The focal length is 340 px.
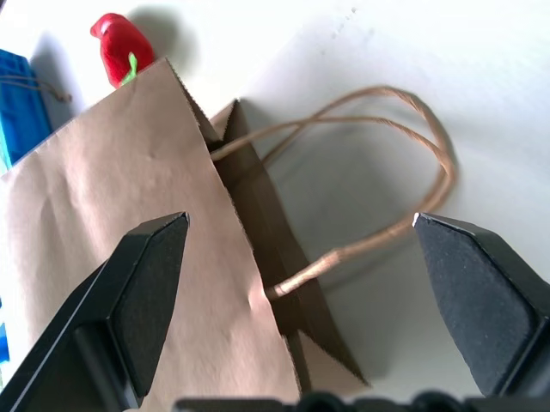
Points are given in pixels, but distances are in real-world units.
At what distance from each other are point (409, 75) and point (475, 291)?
0.129 meters

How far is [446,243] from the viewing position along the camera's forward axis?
8.8 cm

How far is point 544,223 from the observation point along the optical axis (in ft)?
0.438

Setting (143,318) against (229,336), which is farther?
(229,336)

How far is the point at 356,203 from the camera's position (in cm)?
18.2

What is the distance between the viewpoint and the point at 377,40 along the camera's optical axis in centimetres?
18.3

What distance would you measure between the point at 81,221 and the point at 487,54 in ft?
0.693

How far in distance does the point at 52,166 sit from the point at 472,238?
0.659ft

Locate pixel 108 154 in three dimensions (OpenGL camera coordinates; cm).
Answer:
(-8.5, 2.7, -17.3)

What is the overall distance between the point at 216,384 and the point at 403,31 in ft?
0.627

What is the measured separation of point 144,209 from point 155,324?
0.316 ft

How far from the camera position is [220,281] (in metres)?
0.144

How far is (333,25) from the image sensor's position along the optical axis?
0.200 m

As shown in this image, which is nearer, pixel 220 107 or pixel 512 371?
pixel 512 371

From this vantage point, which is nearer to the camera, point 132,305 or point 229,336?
point 132,305

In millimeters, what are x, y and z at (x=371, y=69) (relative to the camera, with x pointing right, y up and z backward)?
(53, 75, -183)

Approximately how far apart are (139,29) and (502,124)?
1.039ft

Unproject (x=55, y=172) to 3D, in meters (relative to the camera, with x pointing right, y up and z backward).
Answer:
(-0.120, 0.019, -0.183)

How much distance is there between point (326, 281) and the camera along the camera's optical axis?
188 millimetres

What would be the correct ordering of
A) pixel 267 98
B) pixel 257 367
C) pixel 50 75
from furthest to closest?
pixel 50 75
pixel 267 98
pixel 257 367

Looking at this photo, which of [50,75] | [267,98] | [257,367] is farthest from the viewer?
[50,75]

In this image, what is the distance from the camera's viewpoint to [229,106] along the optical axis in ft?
0.797

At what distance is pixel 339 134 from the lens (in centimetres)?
19.2
